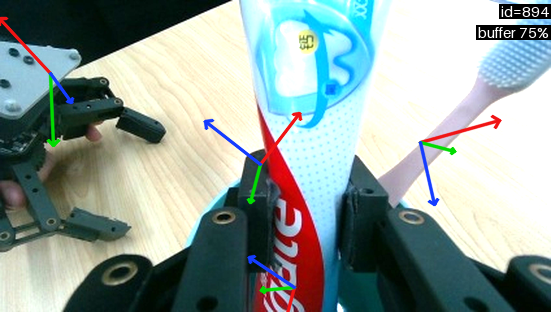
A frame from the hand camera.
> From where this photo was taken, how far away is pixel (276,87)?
roughly 66 millimeters
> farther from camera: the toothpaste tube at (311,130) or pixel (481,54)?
pixel (481,54)
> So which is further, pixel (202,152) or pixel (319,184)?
pixel (202,152)
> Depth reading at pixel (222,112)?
roughly 287 millimeters
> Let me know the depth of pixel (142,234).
roughly 218 millimeters
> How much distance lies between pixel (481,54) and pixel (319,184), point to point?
roughly 321 millimeters
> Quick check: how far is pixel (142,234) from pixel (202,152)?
roughly 84 millimeters
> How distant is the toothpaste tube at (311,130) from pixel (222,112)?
roughly 231 millimeters
